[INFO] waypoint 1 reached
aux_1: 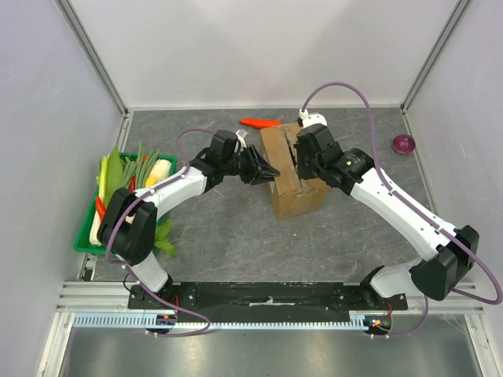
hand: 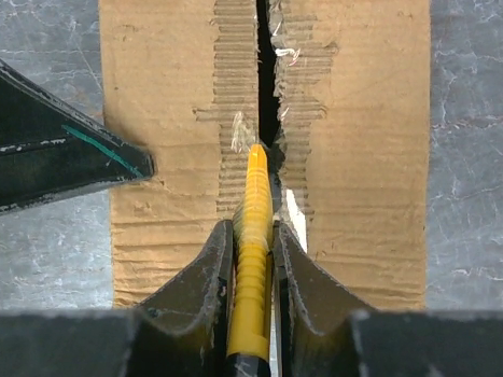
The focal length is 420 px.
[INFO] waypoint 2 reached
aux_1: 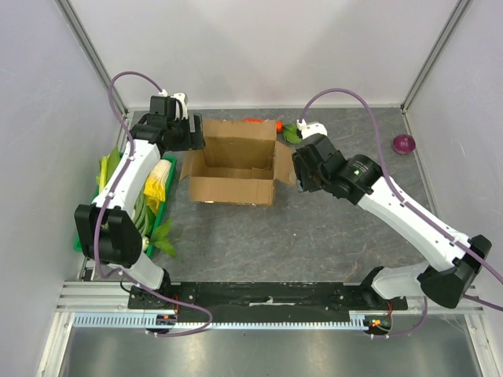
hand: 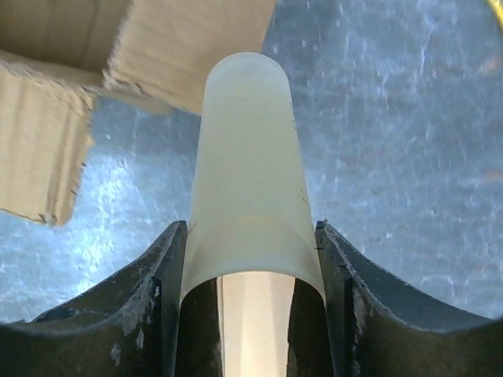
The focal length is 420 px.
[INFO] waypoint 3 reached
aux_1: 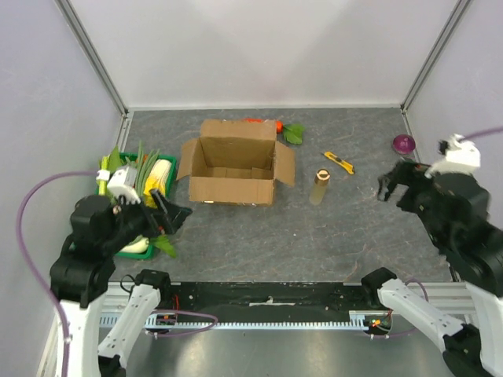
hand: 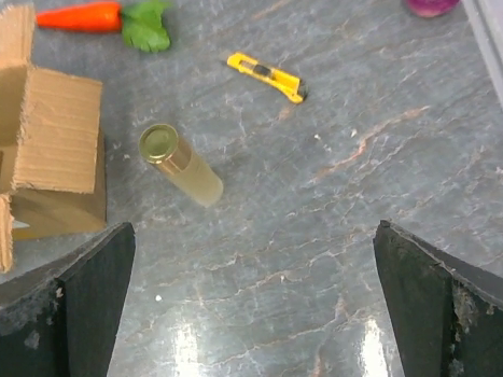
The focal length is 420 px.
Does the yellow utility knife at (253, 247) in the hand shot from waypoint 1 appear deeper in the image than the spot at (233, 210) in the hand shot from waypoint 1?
no
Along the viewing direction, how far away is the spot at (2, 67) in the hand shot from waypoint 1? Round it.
Looks like 0.16 metres.
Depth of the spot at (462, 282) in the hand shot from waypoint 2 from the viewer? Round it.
I'd estimate 0.39 metres.
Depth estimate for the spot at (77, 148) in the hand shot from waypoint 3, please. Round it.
About 0.45 metres from the camera.
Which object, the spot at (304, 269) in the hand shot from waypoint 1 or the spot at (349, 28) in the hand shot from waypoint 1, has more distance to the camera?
That's the spot at (349, 28) in the hand shot from waypoint 1.
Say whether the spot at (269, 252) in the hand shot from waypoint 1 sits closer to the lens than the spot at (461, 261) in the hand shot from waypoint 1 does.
yes
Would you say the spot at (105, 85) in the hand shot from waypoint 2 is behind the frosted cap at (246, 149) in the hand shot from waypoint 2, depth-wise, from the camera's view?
yes
